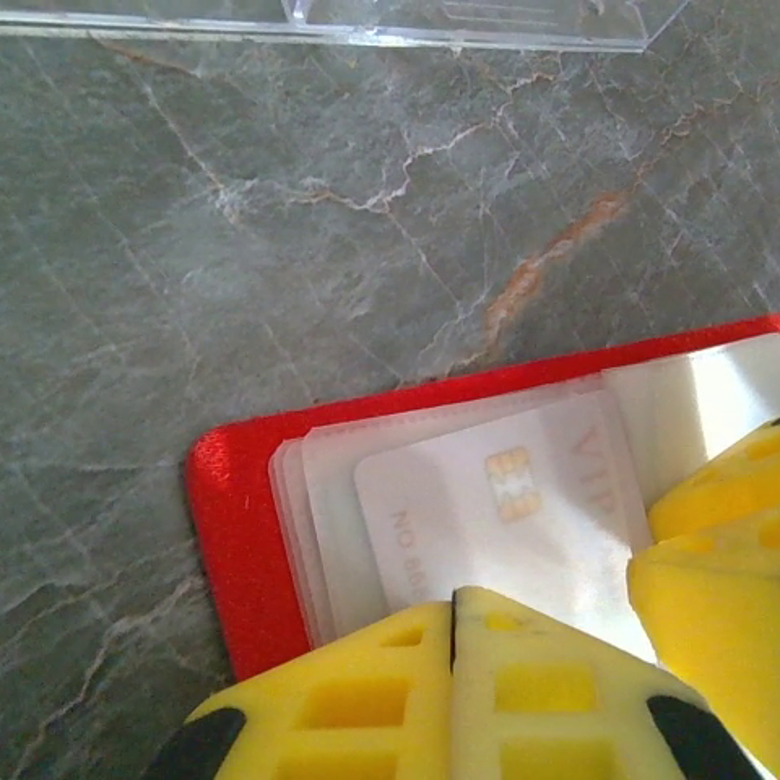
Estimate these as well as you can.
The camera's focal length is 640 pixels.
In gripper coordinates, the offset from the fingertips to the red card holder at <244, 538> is 0.03 m to the left, 0.02 m up and 0.00 m forward.
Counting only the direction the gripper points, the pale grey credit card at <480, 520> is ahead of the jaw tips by 0.02 m.
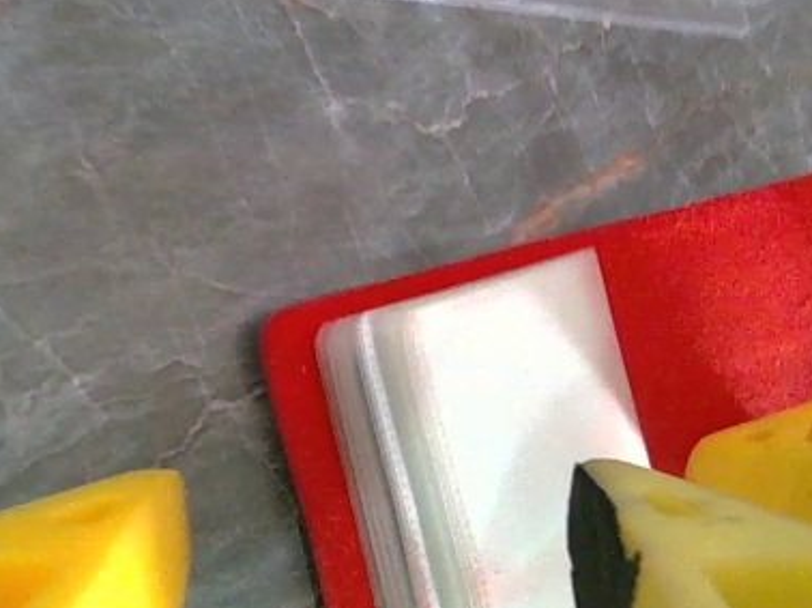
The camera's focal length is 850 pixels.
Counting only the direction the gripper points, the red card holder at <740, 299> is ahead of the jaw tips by 0.10 m.
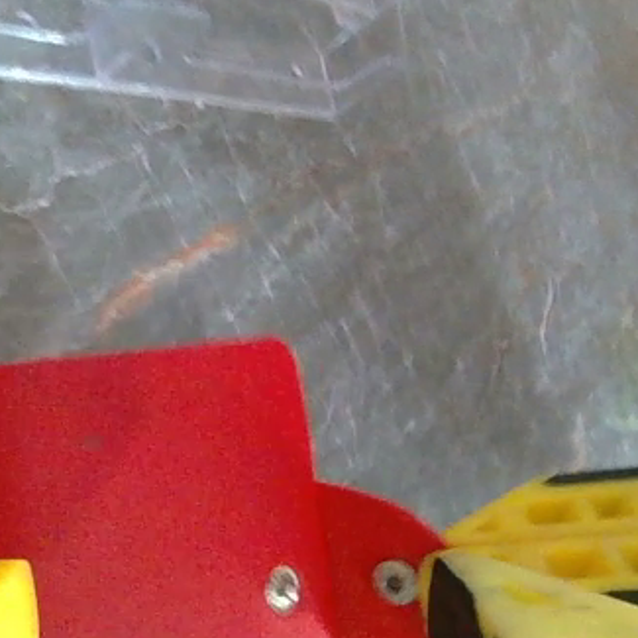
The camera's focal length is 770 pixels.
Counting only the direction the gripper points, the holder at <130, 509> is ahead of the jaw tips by 0.05 m.
